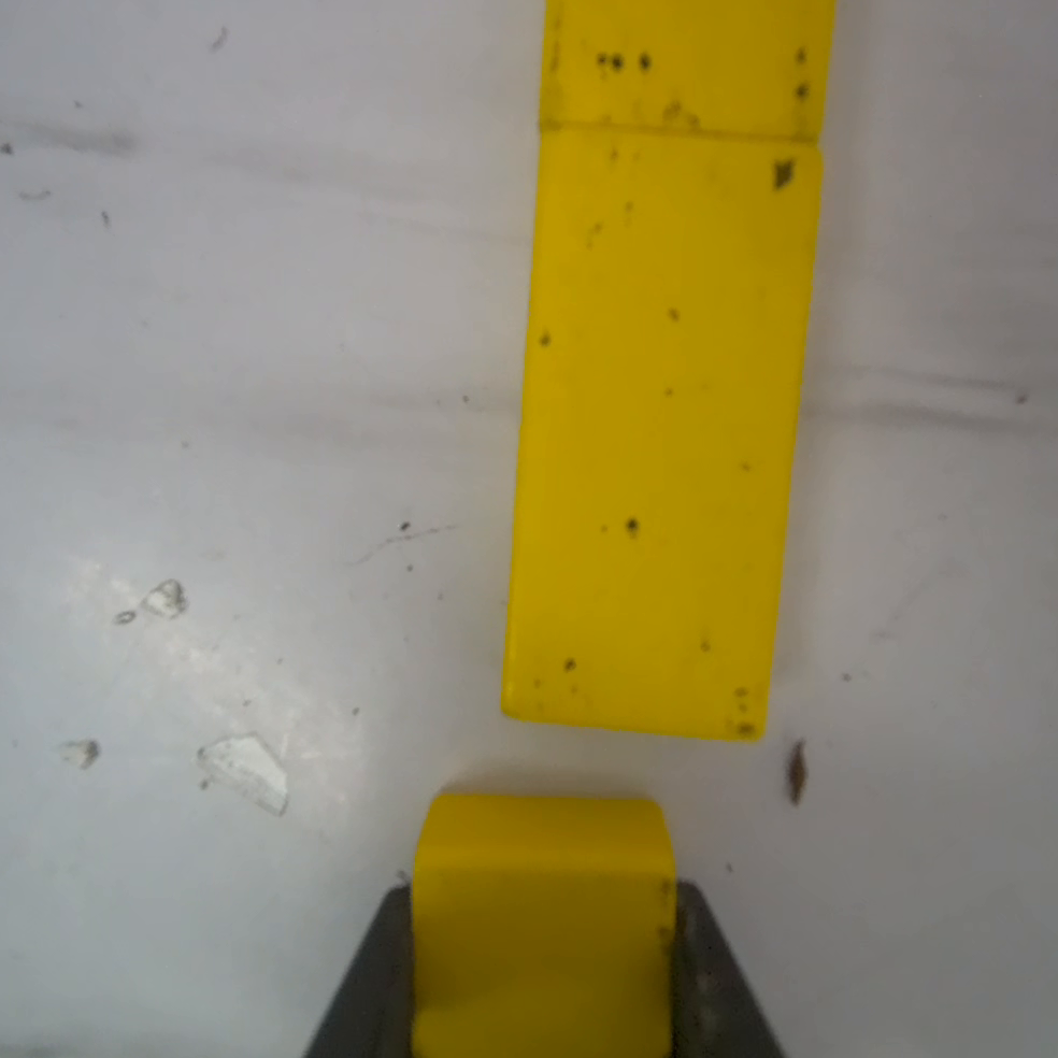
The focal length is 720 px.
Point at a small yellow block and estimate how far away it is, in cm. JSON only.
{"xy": [677, 223], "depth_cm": 7.6}
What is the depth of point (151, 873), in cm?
9.8
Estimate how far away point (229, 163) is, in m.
0.090
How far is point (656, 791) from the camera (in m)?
0.097
